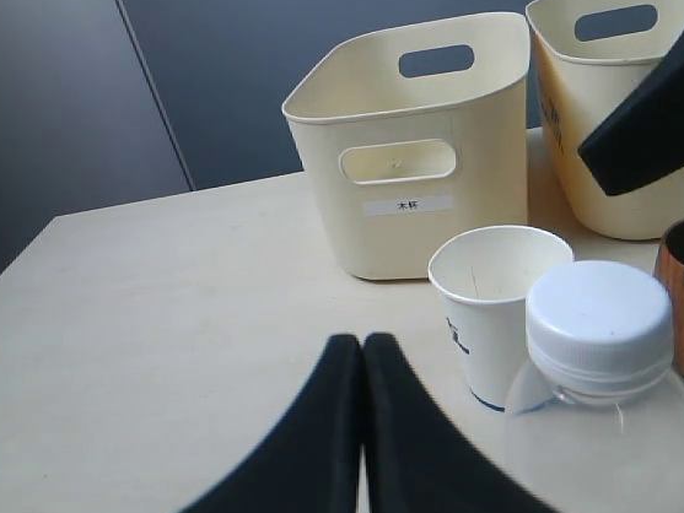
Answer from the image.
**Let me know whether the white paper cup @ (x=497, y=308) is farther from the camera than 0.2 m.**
Yes.

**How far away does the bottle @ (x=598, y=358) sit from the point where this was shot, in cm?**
17

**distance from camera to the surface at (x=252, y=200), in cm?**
70

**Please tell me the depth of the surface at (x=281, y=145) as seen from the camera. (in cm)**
105

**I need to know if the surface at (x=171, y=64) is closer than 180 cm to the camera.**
Yes.

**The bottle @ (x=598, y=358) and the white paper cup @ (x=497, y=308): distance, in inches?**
5

